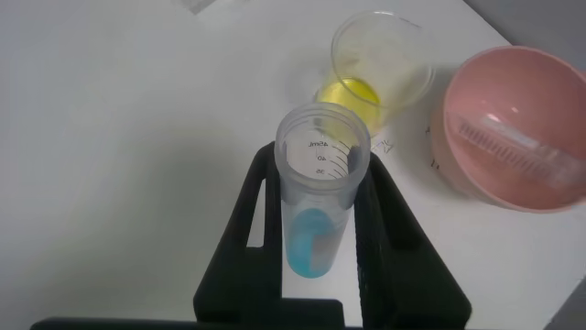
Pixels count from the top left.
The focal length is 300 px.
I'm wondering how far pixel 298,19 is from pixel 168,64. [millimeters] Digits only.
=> 156
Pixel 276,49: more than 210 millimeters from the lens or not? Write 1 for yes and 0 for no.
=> 1
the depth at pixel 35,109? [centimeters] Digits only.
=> 30.0
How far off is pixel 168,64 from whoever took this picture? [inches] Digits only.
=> 12.6
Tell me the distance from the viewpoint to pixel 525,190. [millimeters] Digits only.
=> 281
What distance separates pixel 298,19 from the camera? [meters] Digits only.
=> 0.344
